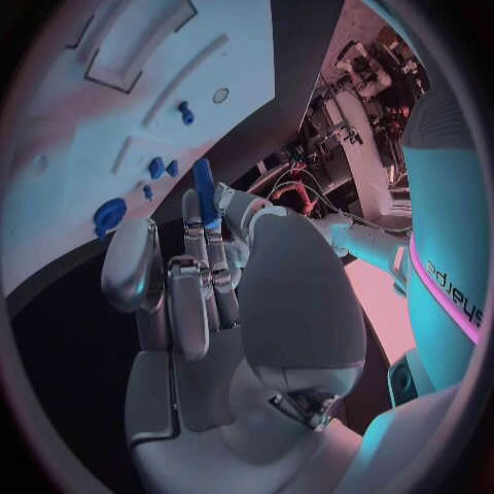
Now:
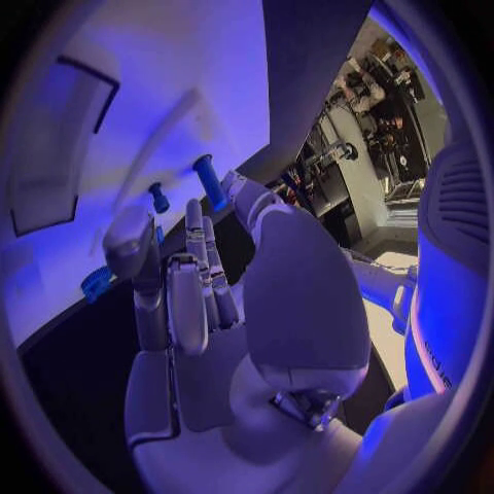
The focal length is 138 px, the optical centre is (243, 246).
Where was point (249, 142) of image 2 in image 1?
[257, 91]
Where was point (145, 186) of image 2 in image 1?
[175, 103]
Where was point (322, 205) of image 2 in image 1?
[326, 185]
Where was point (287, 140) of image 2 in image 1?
[290, 100]
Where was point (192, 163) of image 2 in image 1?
[213, 95]
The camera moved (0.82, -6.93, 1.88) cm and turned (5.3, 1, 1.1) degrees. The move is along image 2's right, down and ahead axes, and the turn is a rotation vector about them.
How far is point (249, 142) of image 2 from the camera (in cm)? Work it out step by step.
Same point in image 1: (257, 91)
Lens distortion: too large to triangulate
Depth by eye ≈ 16.5 cm
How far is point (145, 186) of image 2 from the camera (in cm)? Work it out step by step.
Same point in image 1: (175, 103)
Lens distortion: too large to triangulate
Depth by eye ≈ 9.8 cm
